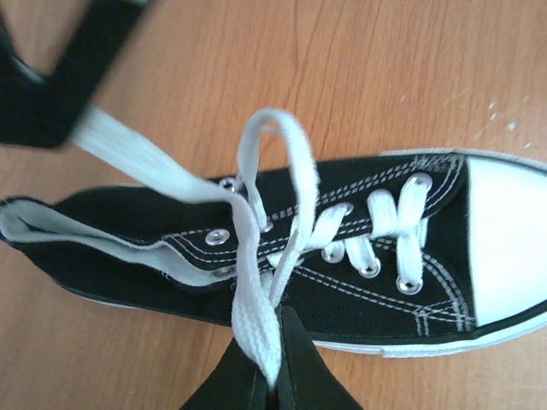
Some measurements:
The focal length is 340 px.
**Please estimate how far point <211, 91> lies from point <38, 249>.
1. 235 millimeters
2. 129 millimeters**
2

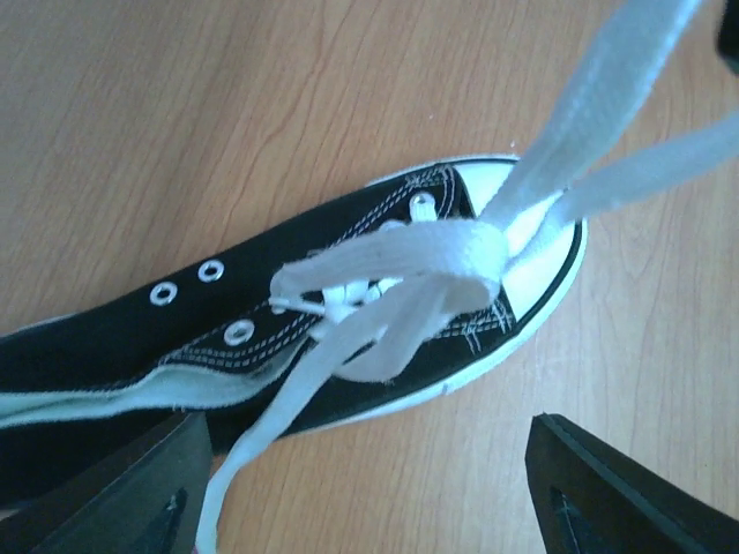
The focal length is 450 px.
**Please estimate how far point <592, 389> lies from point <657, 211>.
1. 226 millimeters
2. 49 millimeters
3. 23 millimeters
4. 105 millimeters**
4

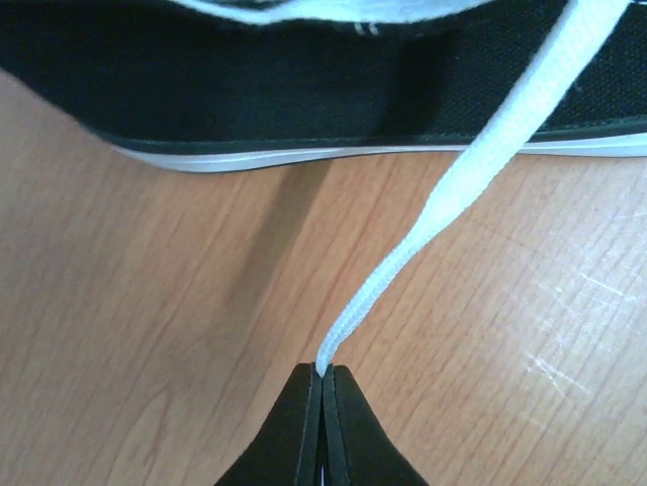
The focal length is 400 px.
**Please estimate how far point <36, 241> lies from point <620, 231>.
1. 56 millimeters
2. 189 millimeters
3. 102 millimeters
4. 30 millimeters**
2

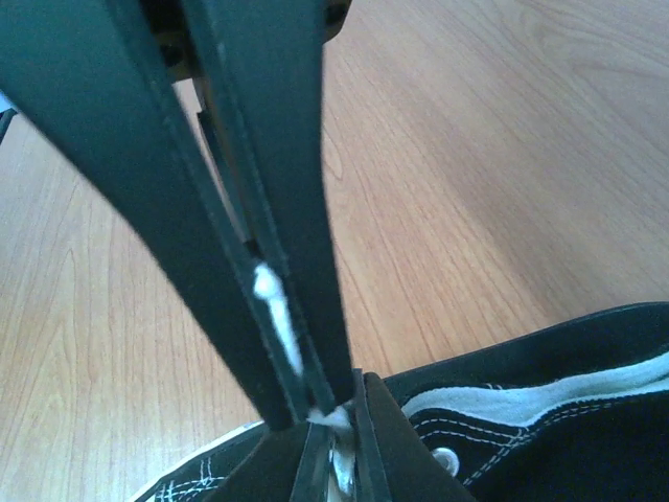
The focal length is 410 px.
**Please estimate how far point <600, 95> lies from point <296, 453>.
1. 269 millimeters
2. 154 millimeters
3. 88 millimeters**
1

